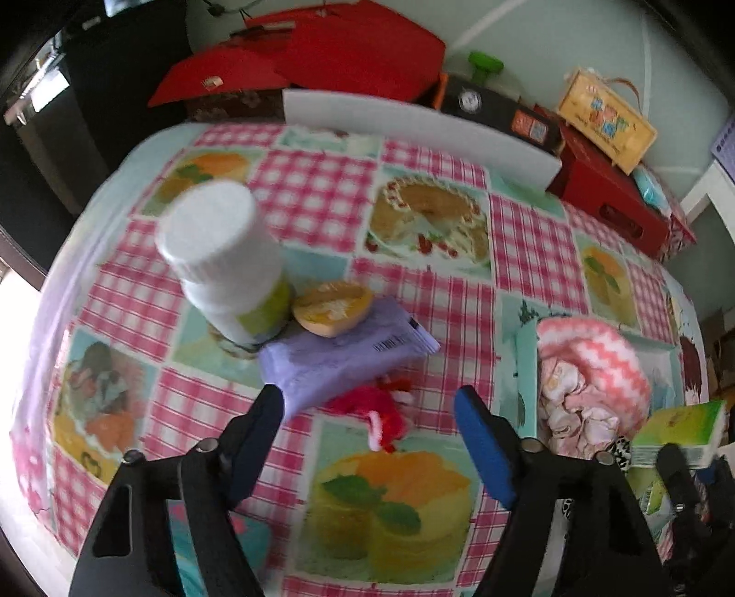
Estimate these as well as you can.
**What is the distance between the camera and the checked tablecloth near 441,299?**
0.218 metres

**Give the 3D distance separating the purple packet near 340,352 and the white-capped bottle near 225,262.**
0.083 metres

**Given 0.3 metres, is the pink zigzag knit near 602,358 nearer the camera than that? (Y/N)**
Y

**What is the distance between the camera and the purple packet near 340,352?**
0.162 metres

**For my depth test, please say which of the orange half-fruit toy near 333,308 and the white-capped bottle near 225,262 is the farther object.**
the orange half-fruit toy

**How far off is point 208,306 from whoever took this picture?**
0.128 metres

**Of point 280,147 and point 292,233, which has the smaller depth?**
point 292,233

